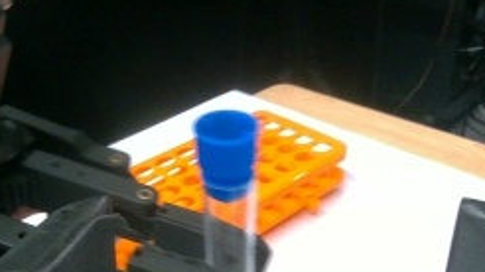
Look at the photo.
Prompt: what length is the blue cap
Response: Approx. 2.2 centimetres

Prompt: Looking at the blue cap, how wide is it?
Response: Approx. 1.4 centimetres

